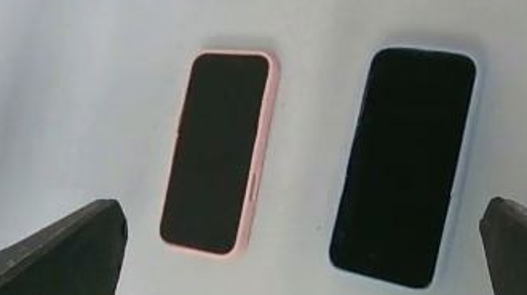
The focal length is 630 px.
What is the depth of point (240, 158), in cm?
44.4
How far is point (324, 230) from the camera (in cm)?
41.4
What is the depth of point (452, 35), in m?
0.40
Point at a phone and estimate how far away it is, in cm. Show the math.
Pixel: (230, 86)
Opposite edges: (200, 253), (237, 51)
Size in the image = sqrt((237 - 200)^2 + (253 - 51)^2) = 205 px
Physical size: about 15.0 cm
Distance from the camera = focal length * physical size / size in the image = 630 * 15.0 / 205 = 46.1 cm
